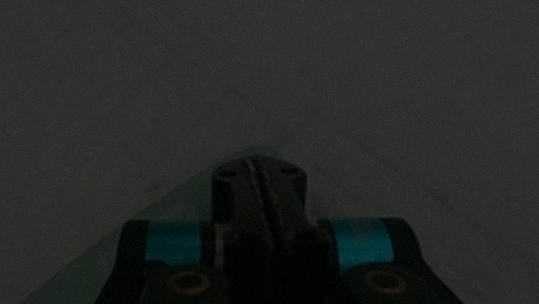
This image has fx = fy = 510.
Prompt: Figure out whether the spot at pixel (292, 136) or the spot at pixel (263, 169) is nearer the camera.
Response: Of the spot at pixel (263, 169) and the spot at pixel (292, 136), the shallower in depth is the spot at pixel (263, 169).

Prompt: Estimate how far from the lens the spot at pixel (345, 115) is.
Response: From the look of it, the spot at pixel (345, 115) is 125mm from the camera.

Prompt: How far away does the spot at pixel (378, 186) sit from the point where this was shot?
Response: The distance between the lens and the spot at pixel (378, 186) is 116mm.

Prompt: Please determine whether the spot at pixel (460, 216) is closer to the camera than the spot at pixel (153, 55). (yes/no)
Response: Yes.

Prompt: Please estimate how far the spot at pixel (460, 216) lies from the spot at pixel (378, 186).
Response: The distance of the spot at pixel (460, 216) from the spot at pixel (378, 186) is about 17mm.

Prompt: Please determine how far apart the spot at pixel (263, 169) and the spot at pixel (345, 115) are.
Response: The direct distance between the spot at pixel (263, 169) and the spot at pixel (345, 115) works out to 38mm.

